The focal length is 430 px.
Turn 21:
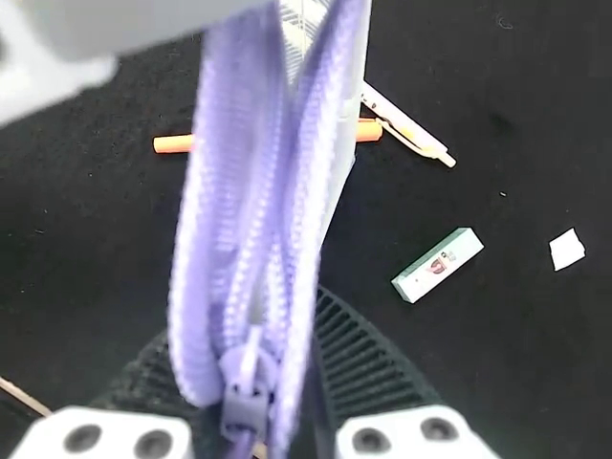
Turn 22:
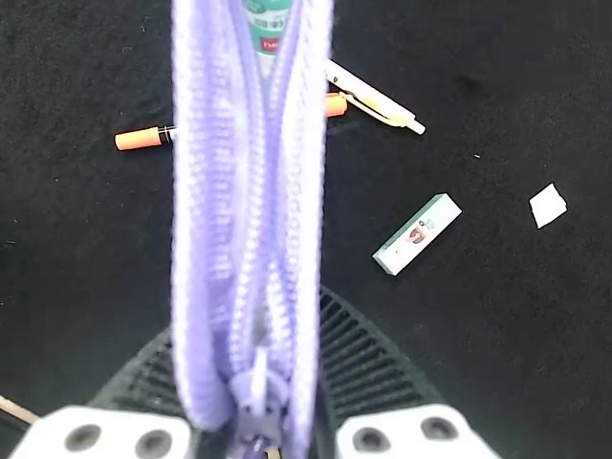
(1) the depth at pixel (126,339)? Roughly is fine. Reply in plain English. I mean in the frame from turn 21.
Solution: Pixel (126,339) appears at a camera distance of 27 centimetres.
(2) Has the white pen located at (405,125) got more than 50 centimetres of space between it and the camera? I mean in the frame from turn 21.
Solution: No.
